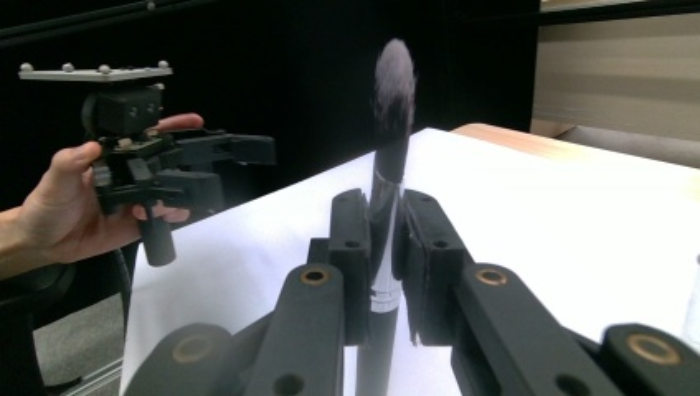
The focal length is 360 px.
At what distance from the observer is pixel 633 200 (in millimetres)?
336

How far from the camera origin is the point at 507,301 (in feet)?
0.202

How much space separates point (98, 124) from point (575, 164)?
1.675 ft

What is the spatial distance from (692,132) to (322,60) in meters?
1.225

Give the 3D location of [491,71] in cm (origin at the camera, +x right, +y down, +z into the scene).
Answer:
(51.2, -45.5, 127.9)

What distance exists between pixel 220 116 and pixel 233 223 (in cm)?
69.3

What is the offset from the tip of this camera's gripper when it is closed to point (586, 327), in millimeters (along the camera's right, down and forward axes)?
(150, 78, 124)

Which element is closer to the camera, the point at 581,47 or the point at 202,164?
the point at 202,164

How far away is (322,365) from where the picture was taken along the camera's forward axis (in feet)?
0.152

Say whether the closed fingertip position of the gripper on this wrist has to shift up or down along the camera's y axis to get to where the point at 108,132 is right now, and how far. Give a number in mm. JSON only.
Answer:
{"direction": "up", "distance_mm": 55}

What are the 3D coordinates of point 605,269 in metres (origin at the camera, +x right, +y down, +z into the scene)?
(0.198, 0.055, 0.273)

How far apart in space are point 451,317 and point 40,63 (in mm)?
1181

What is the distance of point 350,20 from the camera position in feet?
3.817

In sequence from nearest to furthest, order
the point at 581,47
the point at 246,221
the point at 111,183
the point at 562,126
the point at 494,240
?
1. the point at 111,183
2. the point at 494,240
3. the point at 246,221
4. the point at 581,47
5. the point at 562,126

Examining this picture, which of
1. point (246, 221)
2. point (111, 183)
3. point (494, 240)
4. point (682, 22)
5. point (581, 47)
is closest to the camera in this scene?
point (111, 183)

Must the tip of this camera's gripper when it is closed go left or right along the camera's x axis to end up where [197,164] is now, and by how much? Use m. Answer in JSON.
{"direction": "left", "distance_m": 0.135}

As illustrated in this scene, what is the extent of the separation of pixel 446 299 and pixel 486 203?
0.337 meters

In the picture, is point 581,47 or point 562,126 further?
point 562,126

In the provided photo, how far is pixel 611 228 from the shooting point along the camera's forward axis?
31.0 cm

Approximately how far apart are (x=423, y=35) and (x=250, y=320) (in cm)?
126.5

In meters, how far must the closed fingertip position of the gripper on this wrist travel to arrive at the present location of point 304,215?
0.352

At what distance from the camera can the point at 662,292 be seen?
246 mm

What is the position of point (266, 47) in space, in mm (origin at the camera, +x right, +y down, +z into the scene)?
(-247, -457, 1075)

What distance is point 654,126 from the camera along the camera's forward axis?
4.059 feet

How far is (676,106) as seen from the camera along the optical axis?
116.5 centimetres

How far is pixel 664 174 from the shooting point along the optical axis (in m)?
0.395
